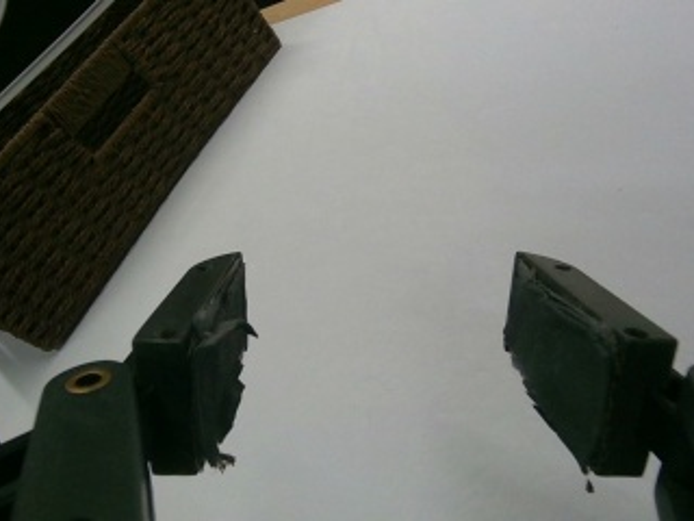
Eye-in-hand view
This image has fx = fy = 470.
<question>How far away does the point at 250,209 sit from the point where this was shot? I need it in centimetres.</question>
<answer>34.1</answer>
<question>the depth at the point at 404,480? I need it in centimetres.</question>
<answer>17.5</answer>
<question>How far back from the point at 647,215 is the point at 328,100 along the optical axis? I need it in centimetres.</question>
<answer>18.6</answer>
<question>Which sits closer to the camera, the point at 315,140 or the point at 306,385, in this frame?</question>
<answer>point at 306,385</answer>
<question>Find the depth of the point at 46,344. I need it in centimetres.</question>
<answer>36.6</answer>
